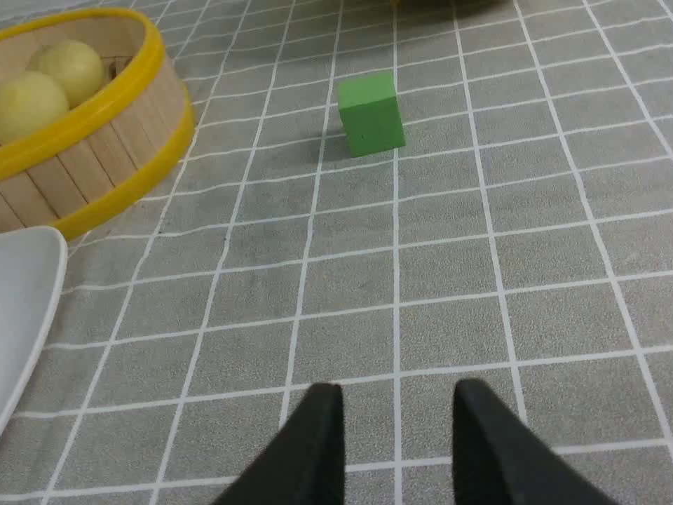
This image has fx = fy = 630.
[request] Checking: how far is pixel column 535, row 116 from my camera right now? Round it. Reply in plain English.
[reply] It's about 15 inches away.
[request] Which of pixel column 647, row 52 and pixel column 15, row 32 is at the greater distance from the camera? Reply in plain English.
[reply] Pixel column 15, row 32.
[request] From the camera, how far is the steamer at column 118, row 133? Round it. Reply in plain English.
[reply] Estimated at 16 inches.
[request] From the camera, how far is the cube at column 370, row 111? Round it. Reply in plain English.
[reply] It's roughly 15 inches from the lens.
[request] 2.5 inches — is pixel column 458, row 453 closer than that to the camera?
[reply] nope
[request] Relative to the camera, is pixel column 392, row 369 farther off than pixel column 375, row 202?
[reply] nope
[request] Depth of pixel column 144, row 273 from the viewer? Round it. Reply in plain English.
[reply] 14 inches, roughly.
